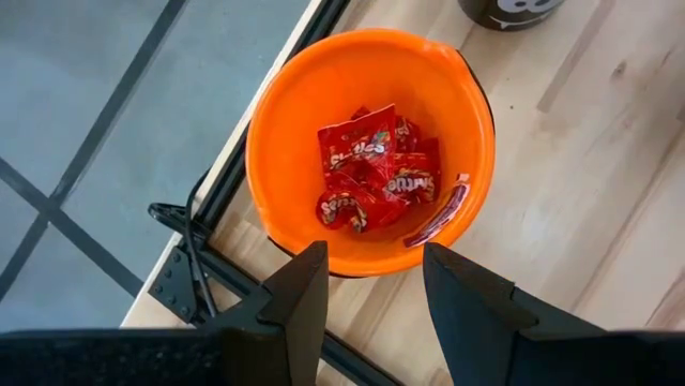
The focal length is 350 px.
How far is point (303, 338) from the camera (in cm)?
6.9
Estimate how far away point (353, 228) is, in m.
0.30
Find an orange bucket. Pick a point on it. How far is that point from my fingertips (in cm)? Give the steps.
Where the fingertips would meet: at (377, 257), depth: about 11.0 cm
Orange bucket: at (371, 69), depth: about 26.7 cm
Forward = object depth - fingertip depth = 26.7 - 11.0 = 15.7 cm
Right of the fingertips: about 1.0 cm
Down from the fingertips: about -11.7 cm
Straight-line distance = sqrt(forward^2 + right^2 + down^2) = sqrt(15.7^2 + 1.0^2 + (-11.7)^2) = 19.6 cm
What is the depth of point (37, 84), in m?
1.56
